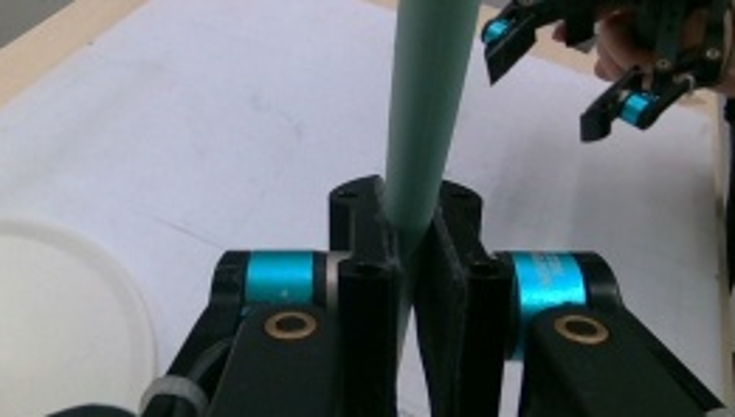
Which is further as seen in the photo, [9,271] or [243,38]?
[243,38]

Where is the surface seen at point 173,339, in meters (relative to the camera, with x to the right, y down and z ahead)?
(-0.105, 0.070, 0.325)

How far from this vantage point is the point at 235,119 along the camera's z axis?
45.0cm

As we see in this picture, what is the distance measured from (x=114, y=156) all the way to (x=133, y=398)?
18.2 cm

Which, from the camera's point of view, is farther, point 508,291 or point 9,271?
point 9,271

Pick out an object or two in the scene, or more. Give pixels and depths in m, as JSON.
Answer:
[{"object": "green handle", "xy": [440, 32], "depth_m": 0.070}]

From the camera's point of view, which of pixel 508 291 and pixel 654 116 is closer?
pixel 508 291

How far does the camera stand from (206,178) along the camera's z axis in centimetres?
40.7

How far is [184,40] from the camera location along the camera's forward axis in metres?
0.51

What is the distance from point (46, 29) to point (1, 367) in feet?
1.14

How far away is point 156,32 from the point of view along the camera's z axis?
0.51 meters

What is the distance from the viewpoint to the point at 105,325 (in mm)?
313

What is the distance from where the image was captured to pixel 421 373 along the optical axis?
33.4cm

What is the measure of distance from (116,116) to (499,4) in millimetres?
1733

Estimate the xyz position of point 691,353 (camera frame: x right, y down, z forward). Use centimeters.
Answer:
(19.3, 8.6, 37.3)

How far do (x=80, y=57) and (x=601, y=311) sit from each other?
1.602 ft

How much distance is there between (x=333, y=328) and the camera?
7.0cm

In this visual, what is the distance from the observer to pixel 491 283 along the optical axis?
3.16 inches
